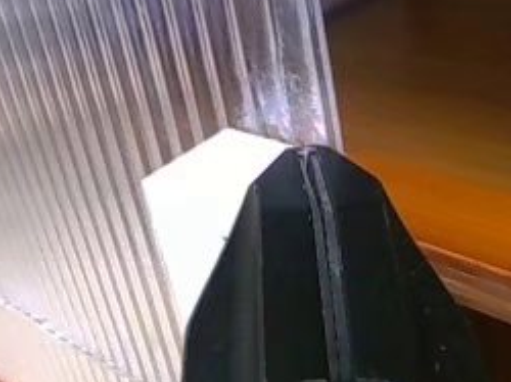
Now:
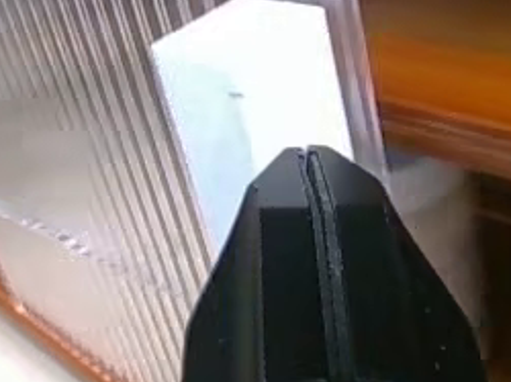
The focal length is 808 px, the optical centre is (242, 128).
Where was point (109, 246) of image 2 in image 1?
[50, 312]
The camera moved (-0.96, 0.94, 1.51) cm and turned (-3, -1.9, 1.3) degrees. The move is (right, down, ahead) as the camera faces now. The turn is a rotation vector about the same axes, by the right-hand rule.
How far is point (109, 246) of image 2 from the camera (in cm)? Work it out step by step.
In image 1: (50, 312)
Lens distortion: small
With the camera's turn undone = (50, 312) rotated by (3, 1.9, -1.3) degrees = (84, 271)
Shift in x = 84 - 109 = -25 px
Pixels from centre = 84 - 242 = -158 px
Depth = (focal length × move right - pixels from centre × move ahead) / shift = (808 × (-0.96) - (-158) × 1.51) / (-25) = (-775.68 - (-238.58)) / (-25) = -537.1 / (-25) = 21.5 cm
